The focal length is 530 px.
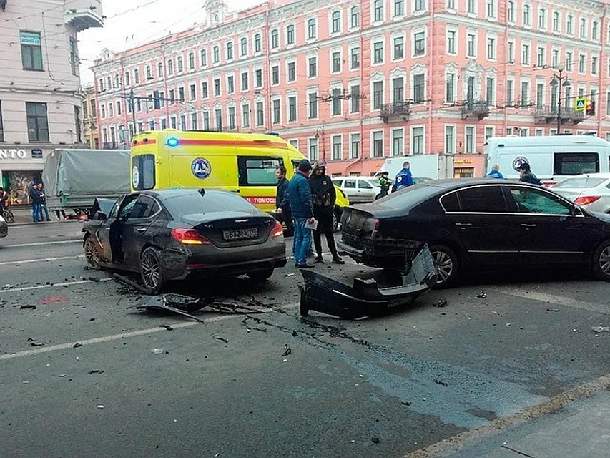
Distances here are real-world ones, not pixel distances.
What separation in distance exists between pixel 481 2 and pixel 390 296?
43876 millimetres

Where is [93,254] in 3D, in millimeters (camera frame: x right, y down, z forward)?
(-3750, 450, 9349)

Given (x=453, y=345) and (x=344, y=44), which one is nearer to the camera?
(x=453, y=345)

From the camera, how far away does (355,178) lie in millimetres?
29938

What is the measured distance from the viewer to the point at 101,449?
330cm

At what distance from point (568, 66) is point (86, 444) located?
185 ft

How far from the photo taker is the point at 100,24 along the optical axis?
101 ft

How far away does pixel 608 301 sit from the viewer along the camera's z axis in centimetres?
666

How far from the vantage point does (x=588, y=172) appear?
18.8 metres

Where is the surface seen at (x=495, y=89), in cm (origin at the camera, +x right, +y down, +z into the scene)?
(1601, -1177, 4497)

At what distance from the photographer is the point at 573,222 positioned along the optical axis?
7718mm

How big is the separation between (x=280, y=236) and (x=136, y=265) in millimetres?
2196

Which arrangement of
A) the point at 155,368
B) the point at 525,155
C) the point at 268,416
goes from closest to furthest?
the point at 268,416 < the point at 155,368 < the point at 525,155

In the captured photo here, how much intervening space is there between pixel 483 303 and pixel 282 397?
140 inches

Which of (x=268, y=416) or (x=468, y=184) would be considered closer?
(x=268, y=416)

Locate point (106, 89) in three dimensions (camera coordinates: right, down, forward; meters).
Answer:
(-26.66, -18.74, 70.78)

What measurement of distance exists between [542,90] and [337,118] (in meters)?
18.7

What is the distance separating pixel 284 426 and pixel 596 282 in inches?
238

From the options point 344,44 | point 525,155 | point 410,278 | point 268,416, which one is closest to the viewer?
point 268,416

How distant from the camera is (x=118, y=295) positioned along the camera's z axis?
735 centimetres

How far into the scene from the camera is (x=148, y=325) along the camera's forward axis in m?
5.91

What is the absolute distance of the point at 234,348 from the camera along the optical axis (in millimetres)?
5119

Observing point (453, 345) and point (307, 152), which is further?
point (307, 152)
